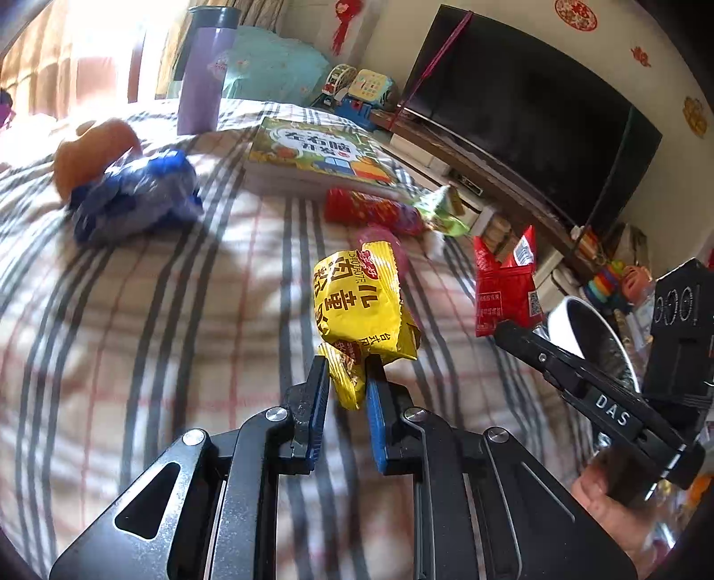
Is the spot at x=301, y=98 more remote from the camera than the plaid blanket @ x=134, y=321? Write 1 for yes and 0 for no.
1

what is the distance from camera to the yellow wrapper @ x=362, y=308 minus the distance to the spot at x=305, y=421
0.023 m.

I'm checking: the spot at x=559, y=360 further than 0.23 m from the camera? Write 1 for yes and 0 for no.
0

which of the spot at x=530, y=294 and the spot at x=419, y=461 does the camera see from farther away
The spot at x=530, y=294.

From the camera's point of view, is the spot at x=567, y=383 or the spot at x=293, y=172 farther away?
The spot at x=293, y=172.

